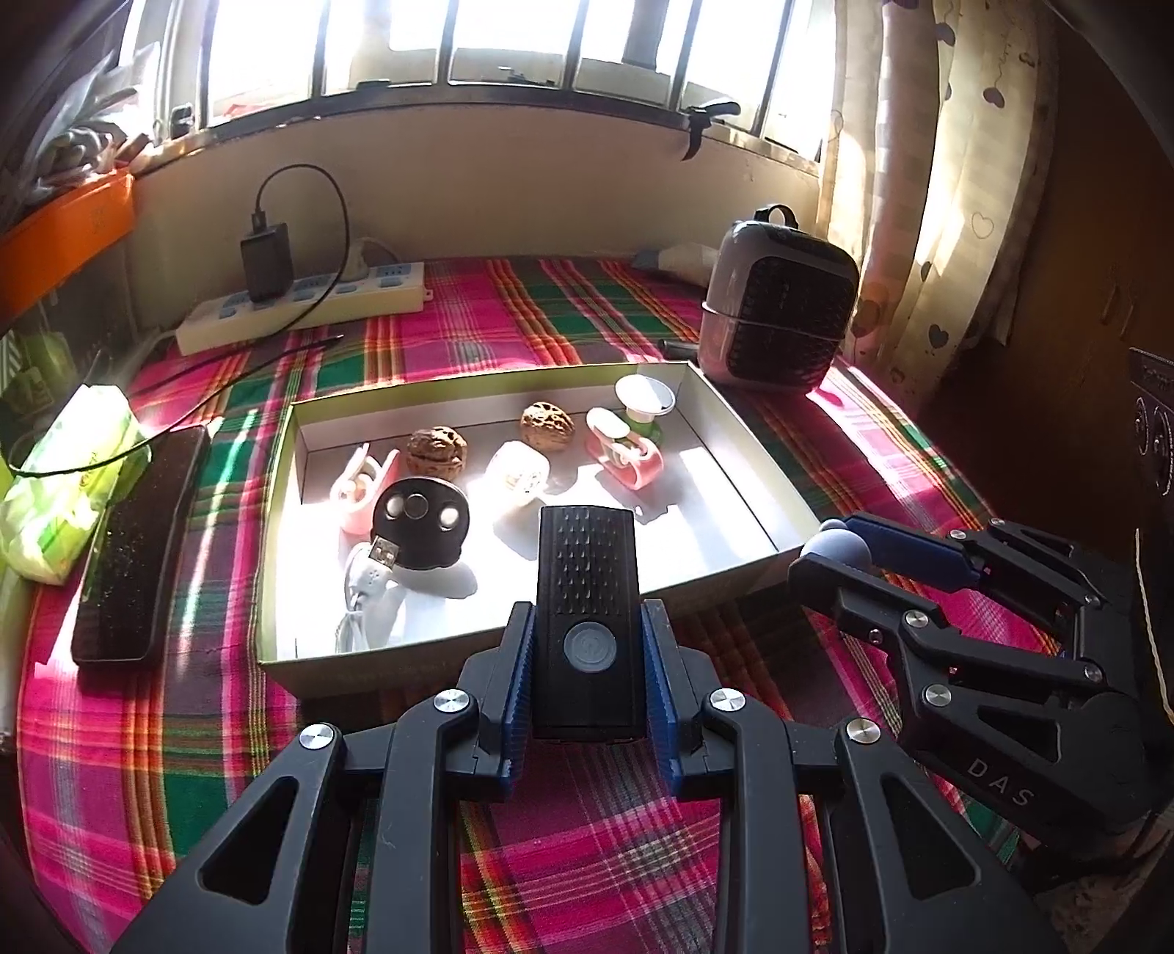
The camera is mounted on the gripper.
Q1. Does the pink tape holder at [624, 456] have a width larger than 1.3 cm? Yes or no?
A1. Yes.

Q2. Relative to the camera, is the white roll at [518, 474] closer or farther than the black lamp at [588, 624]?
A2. Farther.

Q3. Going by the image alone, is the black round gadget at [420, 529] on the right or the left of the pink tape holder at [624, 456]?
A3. Left.

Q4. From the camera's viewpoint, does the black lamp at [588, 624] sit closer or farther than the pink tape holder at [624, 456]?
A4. Closer.

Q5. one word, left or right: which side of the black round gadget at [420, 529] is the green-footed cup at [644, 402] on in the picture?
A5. Right.

